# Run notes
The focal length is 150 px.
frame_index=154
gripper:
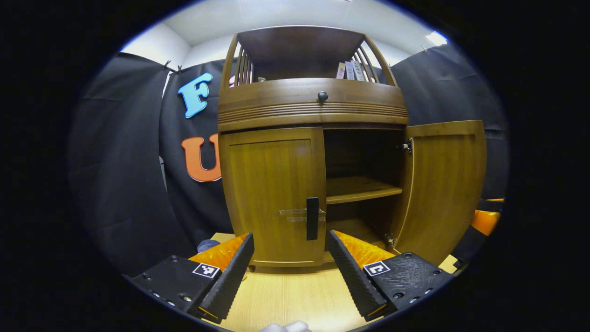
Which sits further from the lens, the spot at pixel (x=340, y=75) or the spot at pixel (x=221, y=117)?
the spot at pixel (x=340, y=75)
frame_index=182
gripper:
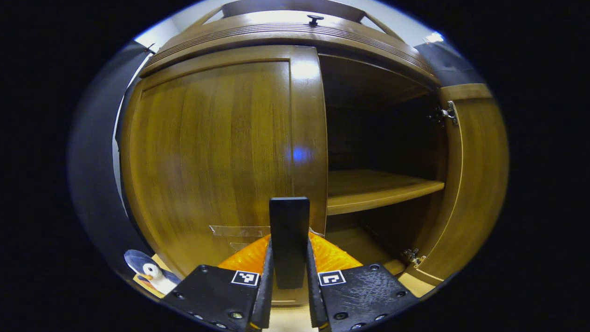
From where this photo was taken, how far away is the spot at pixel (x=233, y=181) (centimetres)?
12.9cm
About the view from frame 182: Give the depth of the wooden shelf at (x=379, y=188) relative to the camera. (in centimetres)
18.9cm
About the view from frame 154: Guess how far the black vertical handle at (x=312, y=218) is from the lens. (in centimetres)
35.1cm
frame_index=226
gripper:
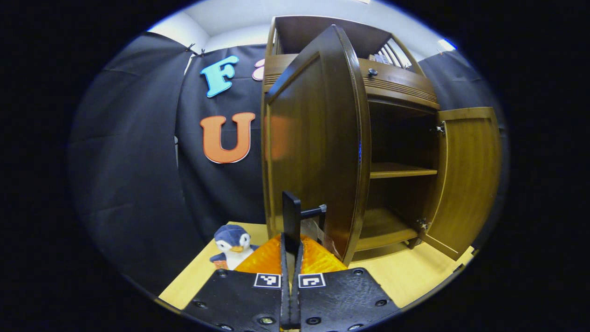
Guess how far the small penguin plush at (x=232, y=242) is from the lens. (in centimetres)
30.0cm
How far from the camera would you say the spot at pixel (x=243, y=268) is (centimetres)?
7.1cm
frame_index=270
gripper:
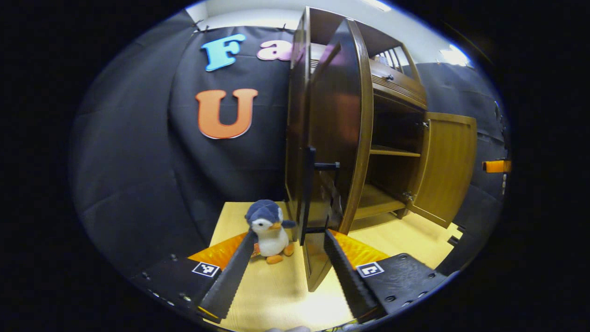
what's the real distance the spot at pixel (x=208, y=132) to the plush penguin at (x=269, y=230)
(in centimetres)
58.3cm
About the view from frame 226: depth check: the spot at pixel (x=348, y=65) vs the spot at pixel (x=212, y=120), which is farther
the spot at pixel (x=212, y=120)
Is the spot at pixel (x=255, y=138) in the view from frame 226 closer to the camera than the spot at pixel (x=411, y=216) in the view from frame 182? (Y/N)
N
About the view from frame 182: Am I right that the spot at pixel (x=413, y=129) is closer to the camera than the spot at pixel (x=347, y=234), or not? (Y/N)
Y
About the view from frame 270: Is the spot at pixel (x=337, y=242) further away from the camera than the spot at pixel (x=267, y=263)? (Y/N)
N
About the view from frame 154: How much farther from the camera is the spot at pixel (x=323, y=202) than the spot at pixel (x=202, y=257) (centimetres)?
29.3cm
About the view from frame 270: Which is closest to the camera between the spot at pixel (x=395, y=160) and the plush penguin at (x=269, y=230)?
the plush penguin at (x=269, y=230)
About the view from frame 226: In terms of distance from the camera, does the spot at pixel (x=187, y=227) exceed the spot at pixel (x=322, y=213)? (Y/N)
Y
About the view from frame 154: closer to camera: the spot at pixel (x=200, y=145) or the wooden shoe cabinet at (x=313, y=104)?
the wooden shoe cabinet at (x=313, y=104)
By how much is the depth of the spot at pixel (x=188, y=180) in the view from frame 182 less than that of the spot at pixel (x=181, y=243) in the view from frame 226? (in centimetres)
41.1cm
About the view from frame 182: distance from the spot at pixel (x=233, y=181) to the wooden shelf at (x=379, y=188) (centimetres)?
19.0cm
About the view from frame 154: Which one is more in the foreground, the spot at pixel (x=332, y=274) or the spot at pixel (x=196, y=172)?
the spot at pixel (x=332, y=274)
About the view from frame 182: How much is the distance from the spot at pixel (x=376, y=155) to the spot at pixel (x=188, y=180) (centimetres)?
47.1cm
